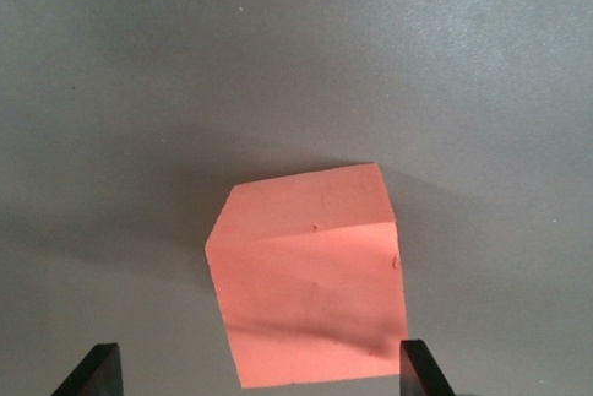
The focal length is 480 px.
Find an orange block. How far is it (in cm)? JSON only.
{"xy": [303, 247], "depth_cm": 15.1}
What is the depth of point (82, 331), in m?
0.241
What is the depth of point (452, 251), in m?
0.213
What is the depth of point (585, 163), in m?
0.196
